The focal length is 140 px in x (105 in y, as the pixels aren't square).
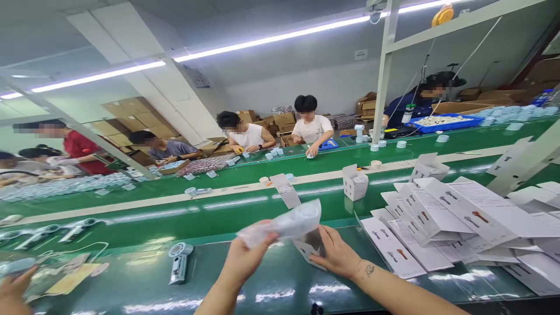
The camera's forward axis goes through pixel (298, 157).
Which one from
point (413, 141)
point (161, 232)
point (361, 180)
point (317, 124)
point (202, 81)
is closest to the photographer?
point (361, 180)

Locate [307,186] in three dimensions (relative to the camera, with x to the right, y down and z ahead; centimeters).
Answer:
(5.5, 23.6, 83.6)

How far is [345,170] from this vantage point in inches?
24.59

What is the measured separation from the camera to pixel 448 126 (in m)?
1.179

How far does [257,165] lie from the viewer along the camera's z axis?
1.282 metres

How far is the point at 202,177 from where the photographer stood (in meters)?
1.349

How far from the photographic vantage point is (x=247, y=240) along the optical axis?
249 mm

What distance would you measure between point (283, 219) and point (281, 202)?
1.676ft

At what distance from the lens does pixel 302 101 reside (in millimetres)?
1197

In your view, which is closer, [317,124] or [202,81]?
[317,124]

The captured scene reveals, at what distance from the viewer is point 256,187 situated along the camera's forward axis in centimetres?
91.4

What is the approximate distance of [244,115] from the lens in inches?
141.35

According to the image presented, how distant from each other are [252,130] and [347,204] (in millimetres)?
1197

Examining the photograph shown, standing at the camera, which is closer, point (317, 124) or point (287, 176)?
point (287, 176)

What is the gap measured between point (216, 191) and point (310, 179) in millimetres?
673

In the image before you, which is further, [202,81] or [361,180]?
[202,81]

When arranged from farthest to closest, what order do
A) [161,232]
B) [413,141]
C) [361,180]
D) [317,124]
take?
1. [317,124]
2. [413,141]
3. [161,232]
4. [361,180]

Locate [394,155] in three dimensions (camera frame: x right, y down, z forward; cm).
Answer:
(81.5, -2.7, 117.8)

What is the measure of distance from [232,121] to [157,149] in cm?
147.8

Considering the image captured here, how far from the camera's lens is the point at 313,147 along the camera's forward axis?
3.498 feet

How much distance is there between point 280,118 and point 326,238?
356.2 cm

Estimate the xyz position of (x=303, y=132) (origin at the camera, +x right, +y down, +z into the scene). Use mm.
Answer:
(50, -366, 1548)

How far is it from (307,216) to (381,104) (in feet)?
3.315
